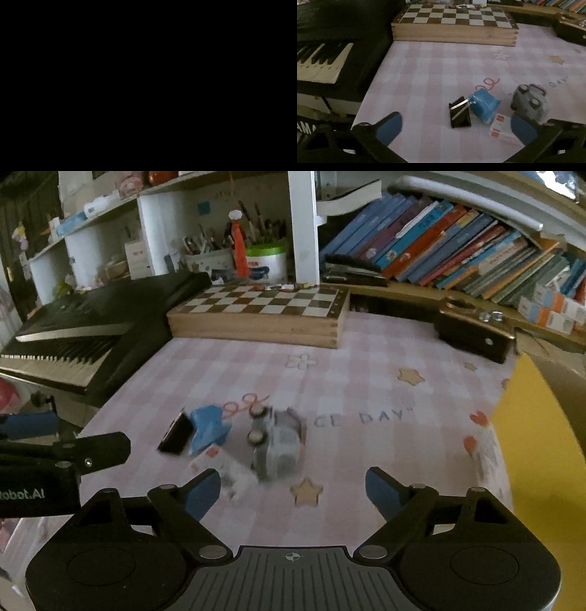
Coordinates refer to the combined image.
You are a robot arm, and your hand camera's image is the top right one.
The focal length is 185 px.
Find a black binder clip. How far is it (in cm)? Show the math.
Position in the image: (460, 115)
Edges: (449, 113), (469, 111)
Size in pixels = √((469 − 449)² + (113 − 111)²) = 20 px
Physical size ≈ 2.8 cm
Depth = focal length × physical size / size in pixels = 185 × 2.8 / 20 = 25.9 cm
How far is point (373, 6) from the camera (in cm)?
44.6
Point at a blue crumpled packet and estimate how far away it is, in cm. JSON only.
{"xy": [484, 104], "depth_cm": 24.8}
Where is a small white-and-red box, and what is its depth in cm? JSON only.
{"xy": [499, 128], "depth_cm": 23.0}
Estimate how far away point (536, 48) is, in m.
0.415
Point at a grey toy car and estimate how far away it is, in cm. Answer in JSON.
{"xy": [530, 103], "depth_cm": 22.9}
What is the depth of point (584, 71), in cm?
35.1
